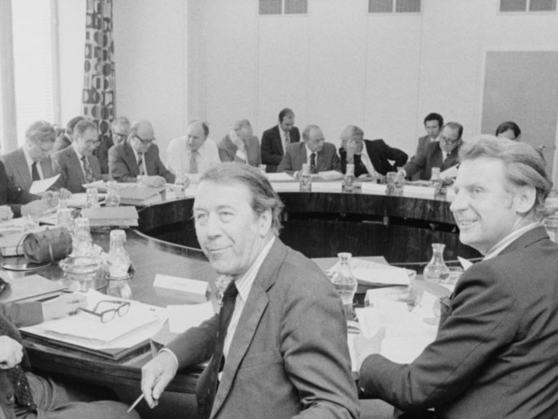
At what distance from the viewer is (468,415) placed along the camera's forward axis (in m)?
1.66

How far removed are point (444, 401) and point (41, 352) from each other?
1.17 meters

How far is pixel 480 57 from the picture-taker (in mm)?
9253

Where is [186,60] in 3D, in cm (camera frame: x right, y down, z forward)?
(-111, -178, 852)

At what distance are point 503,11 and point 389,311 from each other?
304 inches

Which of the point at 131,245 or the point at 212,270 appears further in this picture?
the point at 131,245

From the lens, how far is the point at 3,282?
2645 millimetres

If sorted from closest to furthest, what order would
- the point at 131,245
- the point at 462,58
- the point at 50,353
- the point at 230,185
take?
1. the point at 230,185
2. the point at 50,353
3. the point at 131,245
4. the point at 462,58

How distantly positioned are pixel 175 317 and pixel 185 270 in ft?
2.61

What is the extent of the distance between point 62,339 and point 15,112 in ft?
21.5

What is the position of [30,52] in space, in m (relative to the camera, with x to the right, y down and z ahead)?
(-2.94, -1.84, 8.33)

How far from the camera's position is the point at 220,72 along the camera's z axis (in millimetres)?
9773

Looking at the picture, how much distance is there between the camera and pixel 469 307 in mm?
1631

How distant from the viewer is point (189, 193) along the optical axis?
17.7 ft

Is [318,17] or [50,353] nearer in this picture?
[50,353]

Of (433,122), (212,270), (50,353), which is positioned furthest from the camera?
(433,122)

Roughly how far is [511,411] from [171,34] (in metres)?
7.62

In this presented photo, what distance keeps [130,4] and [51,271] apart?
20.7ft

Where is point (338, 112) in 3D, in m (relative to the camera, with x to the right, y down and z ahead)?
(0.79, -1.29, 9.58)

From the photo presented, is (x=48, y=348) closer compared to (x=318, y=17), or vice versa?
(x=48, y=348)

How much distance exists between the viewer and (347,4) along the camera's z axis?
942cm

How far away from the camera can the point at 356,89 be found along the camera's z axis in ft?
31.2

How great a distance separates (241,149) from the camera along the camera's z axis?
7.70 m
